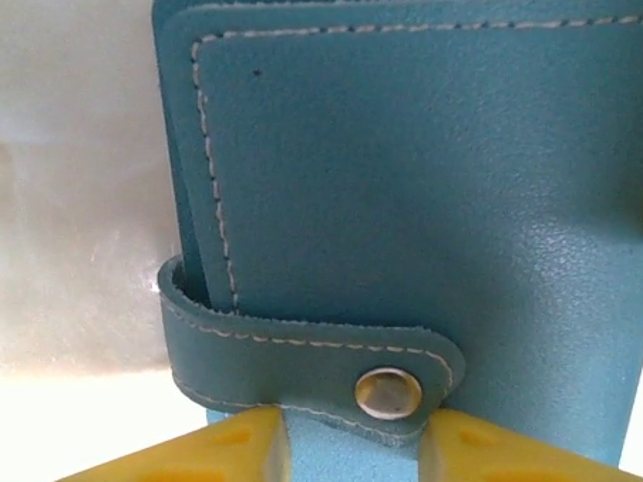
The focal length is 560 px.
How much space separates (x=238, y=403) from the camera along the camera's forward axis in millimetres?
88

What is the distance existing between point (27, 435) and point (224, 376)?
0.170 ft

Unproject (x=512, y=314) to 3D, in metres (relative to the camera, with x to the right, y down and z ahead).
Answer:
(0.027, 0.010, 0.078)

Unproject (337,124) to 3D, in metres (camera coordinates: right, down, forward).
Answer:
(0.002, -0.014, 0.067)

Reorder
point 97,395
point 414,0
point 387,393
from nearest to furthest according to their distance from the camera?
point 414,0, point 387,393, point 97,395

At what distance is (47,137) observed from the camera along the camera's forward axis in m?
0.084

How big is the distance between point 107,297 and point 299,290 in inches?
1.54

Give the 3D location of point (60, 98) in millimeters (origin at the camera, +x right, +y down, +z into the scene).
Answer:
(-38, -21, 82)

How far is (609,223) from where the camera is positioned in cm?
7.2

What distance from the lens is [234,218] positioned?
7.4 cm

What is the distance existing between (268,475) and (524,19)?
0.213 ft

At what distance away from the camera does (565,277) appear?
0.247 feet

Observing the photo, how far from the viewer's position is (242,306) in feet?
0.262

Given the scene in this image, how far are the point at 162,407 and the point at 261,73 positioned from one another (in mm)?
73

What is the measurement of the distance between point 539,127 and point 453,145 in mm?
11

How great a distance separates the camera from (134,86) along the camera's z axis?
0.082 m

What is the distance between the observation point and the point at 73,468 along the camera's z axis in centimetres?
11.6

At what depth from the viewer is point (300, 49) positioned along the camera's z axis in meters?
0.063

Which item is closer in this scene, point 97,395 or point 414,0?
point 414,0

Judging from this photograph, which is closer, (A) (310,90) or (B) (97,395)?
(A) (310,90)

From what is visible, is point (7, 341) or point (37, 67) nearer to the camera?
point (37, 67)

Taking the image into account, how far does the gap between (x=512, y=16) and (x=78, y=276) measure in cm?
7.7

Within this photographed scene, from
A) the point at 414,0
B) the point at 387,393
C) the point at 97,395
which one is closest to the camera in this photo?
the point at 414,0
